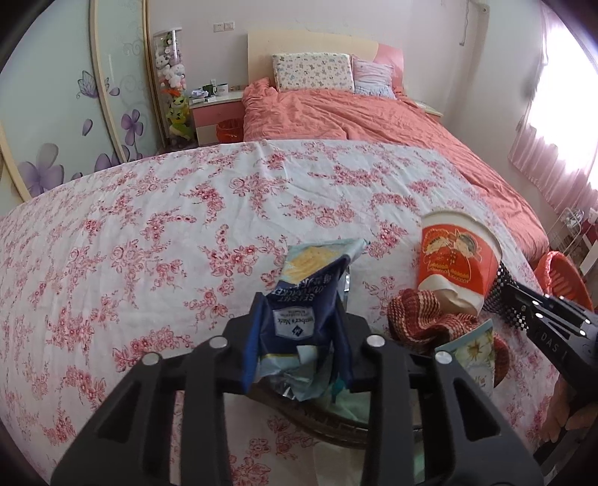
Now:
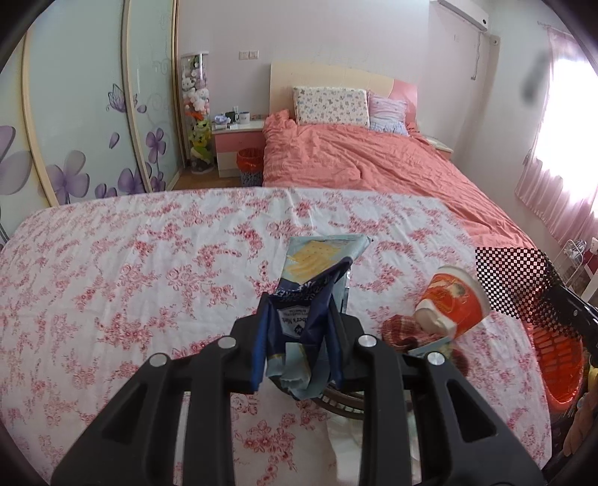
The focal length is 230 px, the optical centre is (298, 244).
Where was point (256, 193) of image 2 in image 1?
[221, 150]
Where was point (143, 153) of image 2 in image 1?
[119, 136]
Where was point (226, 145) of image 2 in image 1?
[205, 118]
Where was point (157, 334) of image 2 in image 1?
[98, 330]
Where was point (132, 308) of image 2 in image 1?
[76, 300]
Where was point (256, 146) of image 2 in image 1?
[236, 116]
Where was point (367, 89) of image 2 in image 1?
[350, 54]
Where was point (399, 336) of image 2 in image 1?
[418, 323]
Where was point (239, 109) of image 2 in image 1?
[217, 81]
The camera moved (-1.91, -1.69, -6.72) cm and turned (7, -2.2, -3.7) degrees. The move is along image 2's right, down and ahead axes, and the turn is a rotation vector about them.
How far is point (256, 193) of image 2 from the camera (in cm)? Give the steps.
Same point in image 1: (221, 150)
Lens distortion: too large to triangulate
Depth ~ 38.2 cm
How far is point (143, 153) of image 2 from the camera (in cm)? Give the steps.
Same point in image 1: (119, 136)
Lens distortion: too large to triangulate
Depth ~ 121.1 cm
